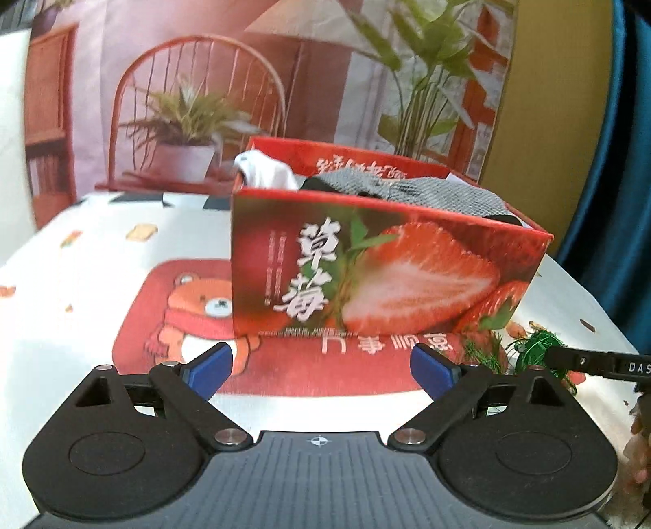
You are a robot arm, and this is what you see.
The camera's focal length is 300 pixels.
1. What's the distance to the white printed cloth @ (81, 285) from the camera position? Tell me briefly.
257 millimeters or so.
2. The red strawberry-print box @ (387, 269) and the printed backdrop @ (195, 81): which is further from the camera? Answer in a sentence.
It would be the printed backdrop.
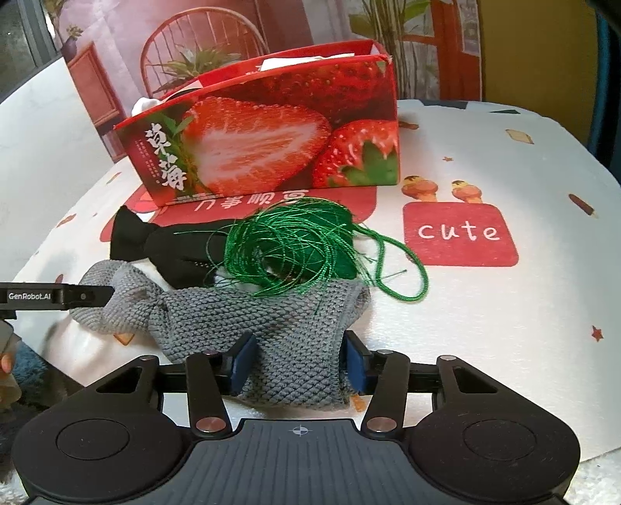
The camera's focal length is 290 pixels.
3. What's the distance to the black fabric @ (163, 241) from the camera position? Tell me briefly.
261 millimeters or so.
4. The grey cloth @ (271, 326) and pixel (215, 265): which is further from the camera? Answer in a sentence.
It would be pixel (215, 265).
